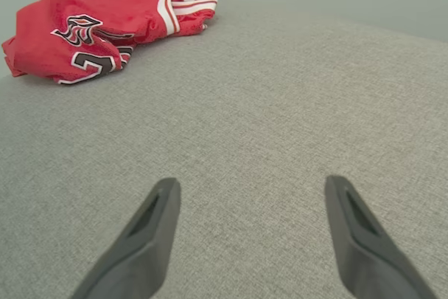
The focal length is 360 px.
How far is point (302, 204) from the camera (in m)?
0.23
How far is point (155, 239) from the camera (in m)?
0.08
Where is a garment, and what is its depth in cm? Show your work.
Pixel: (79, 31)
Edges: (2, 44), (205, 27)
Size in the image = sqrt((205 - 2)^2 + (44 - 27)^2) = 204 px
Actual size: about 23.1 cm
Distance = focal length * actual size / size in the image = 360 * 23.1 / 204 = 40.8 cm
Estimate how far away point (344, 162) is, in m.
0.25
